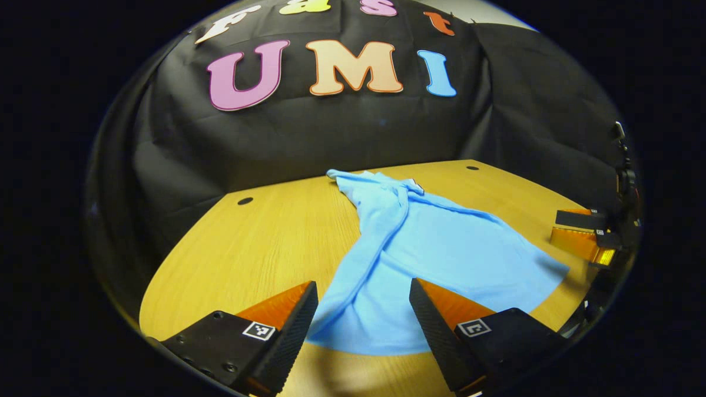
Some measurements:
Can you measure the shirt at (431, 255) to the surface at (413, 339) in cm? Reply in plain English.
The distance separating the shirt at (431, 255) and the surface at (413, 339) is roughly 13.3 centimeters.
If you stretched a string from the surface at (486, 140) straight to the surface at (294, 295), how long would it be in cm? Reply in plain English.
The surface at (486, 140) and the surface at (294, 295) are 102.3 centimeters apart.
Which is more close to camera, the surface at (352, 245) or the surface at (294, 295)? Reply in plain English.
From the camera's viewpoint, the closer of the surface at (352, 245) and the surface at (294, 295) is the surface at (294, 295).
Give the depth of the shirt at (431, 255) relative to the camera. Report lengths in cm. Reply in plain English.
Judging by eye, the shirt at (431, 255) is 22.6 centimeters from the camera.
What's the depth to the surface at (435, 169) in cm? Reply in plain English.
From the viewpoint of this photo, the surface at (435, 169) is 60.0 centimeters away.
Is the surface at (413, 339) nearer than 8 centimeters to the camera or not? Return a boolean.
false
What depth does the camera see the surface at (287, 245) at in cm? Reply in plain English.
Seen from the camera, the surface at (287, 245) lies at a depth of 29.2 centimeters.
